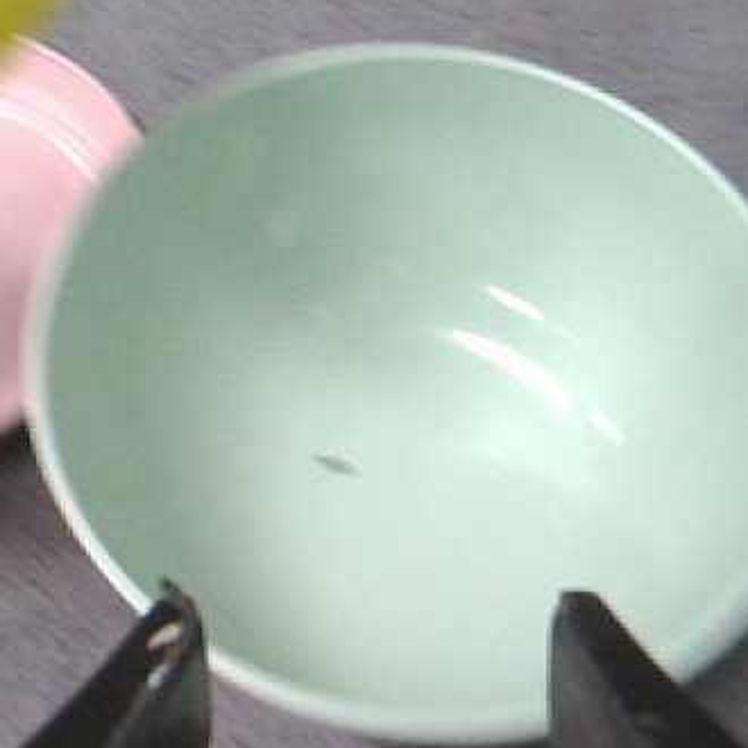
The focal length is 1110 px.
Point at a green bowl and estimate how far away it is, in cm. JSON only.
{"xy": [415, 345], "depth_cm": 37.2}
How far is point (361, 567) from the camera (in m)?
0.329
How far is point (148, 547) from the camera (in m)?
0.280
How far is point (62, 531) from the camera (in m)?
0.351
